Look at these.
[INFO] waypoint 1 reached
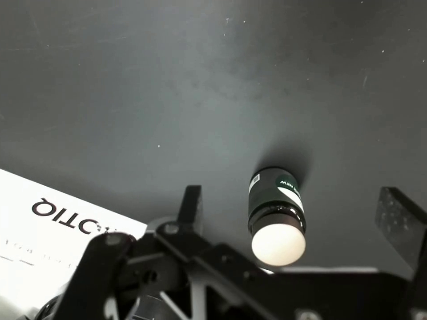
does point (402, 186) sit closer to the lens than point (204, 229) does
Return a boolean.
true
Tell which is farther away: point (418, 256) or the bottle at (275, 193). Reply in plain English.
Of point (418, 256) and the bottle at (275, 193), the camera is farther from the bottle at (275, 193).
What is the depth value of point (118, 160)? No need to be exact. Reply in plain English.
The distance from the camera to point (118, 160) is 44 cm.
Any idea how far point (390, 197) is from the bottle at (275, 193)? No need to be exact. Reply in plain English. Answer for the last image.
The vector from point (390, 197) to the bottle at (275, 193) has a length of 22 cm.
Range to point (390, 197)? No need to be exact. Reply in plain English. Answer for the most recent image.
The camera is separated from point (390, 197) by 14 cm.
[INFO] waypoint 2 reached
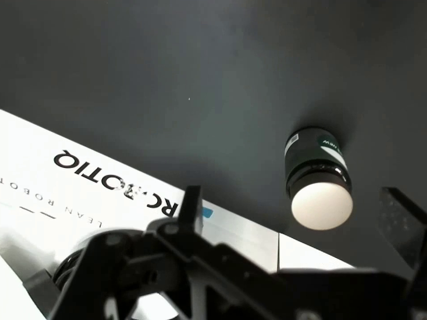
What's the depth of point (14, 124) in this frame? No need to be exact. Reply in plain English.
Measured from the camera, point (14, 124) is 43 cm away.
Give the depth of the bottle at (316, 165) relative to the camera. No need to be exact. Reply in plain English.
In camera coordinates, the bottle at (316, 165) has a depth of 30 cm.
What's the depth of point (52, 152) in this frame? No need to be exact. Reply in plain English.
In camera coordinates, point (52, 152) has a depth of 42 cm.
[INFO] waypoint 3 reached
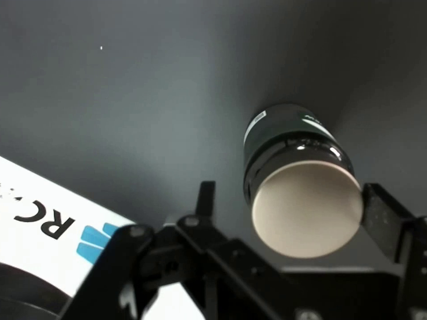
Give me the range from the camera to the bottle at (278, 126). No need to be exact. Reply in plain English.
From where the picture was taken, the bottle at (278, 126) is about 20 cm away.
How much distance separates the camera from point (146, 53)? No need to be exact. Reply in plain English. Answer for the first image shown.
The depth of point (146, 53) is 37 cm.
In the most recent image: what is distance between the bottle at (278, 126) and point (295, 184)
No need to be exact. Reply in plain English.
The vector from the bottle at (278, 126) to point (295, 184) has a length of 5 cm.
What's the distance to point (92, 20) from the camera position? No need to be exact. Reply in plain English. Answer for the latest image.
The distance from the camera to point (92, 20) comes out to 25 cm.
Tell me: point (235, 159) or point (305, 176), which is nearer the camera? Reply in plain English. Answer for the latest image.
Between point (305, 176) and point (235, 159), the nearer to the camera turns out to be point (305, 176).
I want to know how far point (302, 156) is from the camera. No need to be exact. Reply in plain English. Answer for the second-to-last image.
The z-distance from the camera to point (302, 156) is 33 cm.
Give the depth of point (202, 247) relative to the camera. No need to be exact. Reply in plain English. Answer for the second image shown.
The distance between the lens and point (202, 247) is 10 cm.
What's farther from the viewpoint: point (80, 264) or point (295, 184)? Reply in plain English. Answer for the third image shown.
Of point (80, 264) and point (295, 184), the more remote from the camera is point (80, 264).
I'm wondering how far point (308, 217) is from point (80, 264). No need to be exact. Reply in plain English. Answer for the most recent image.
distance from point (80, 264) to point (308, 217) is roughly 17 cm
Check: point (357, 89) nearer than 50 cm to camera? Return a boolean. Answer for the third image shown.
true
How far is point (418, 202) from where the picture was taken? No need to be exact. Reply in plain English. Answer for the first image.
The estimated depth of point (418, 202) from the camera is 42 cm.
